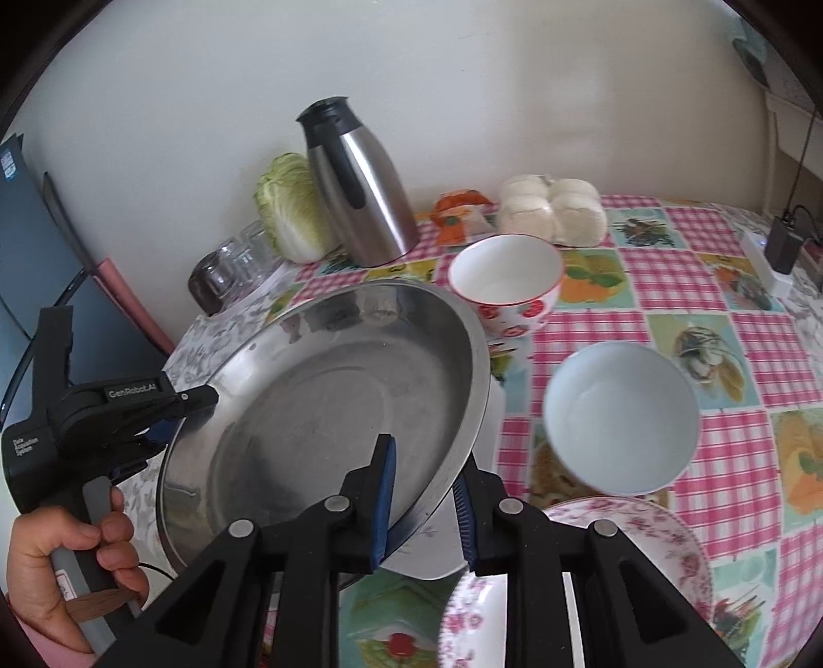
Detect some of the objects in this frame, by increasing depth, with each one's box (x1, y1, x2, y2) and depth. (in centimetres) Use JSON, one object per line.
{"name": "white plate", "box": [381, 377, 505, 580], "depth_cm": 18.3}
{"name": "white bowl", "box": [543, 341, 700, 496], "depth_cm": 19.4}
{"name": "red rimmed bowl", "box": [448, 234, 565, 338], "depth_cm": 33.0}
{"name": "orange plastic packet", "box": [431, 190, 495, 246], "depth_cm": 41.2}
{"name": "clear drinking glass", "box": [238, 220, 283, 282], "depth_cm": 56.2}

